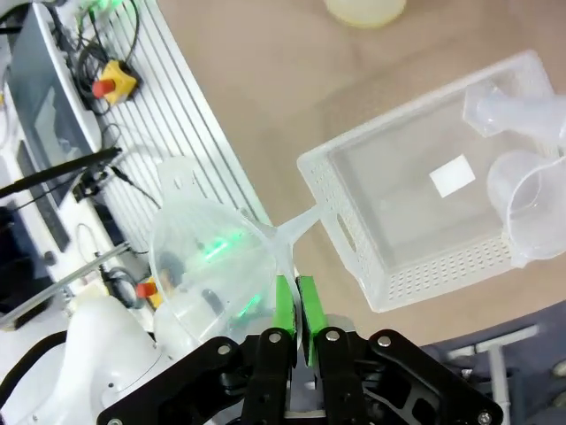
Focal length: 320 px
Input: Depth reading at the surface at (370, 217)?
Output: 417mm
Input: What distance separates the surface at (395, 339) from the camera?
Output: 101mm
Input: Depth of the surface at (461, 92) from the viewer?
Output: 321mm
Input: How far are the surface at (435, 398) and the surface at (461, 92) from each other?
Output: 356mm
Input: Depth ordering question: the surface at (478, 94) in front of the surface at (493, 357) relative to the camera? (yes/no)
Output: yes
